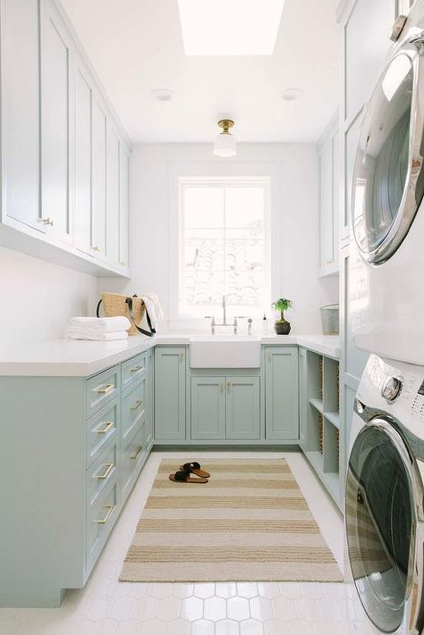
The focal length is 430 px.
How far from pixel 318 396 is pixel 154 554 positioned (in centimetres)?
158

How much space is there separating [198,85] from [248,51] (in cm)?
45

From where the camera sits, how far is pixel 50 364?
1481mm

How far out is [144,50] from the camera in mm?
2371

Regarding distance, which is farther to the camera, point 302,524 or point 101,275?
point 101,275

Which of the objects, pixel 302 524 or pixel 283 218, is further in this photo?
pixel 283 218

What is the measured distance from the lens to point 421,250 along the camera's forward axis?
69cm

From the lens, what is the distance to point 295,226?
3.76m

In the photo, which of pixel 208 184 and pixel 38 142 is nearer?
pixel 38 142

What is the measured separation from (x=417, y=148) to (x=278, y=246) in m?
3.09

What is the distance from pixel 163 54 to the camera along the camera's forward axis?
2402 millimetres

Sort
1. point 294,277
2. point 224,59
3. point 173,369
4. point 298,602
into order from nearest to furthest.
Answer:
point 298,602, point 224,59, point 173,369, point 294,277

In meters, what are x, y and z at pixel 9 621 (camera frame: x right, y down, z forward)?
(-0.69, 1.03, 1.45)

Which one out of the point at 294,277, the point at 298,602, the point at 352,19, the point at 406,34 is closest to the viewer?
the point at 406,34

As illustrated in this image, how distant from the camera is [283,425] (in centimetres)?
319

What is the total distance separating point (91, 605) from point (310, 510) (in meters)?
1.19

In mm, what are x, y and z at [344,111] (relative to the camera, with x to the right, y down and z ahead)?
(644, -1002, 2070)

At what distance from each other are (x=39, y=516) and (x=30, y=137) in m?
1.43

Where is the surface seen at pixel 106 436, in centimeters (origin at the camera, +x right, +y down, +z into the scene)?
(-44, 50, 179)

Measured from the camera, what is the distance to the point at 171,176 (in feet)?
12.3

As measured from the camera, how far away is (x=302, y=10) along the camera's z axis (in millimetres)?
2047

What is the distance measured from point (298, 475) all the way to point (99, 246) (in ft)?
6.41

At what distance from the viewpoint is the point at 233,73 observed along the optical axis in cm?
259
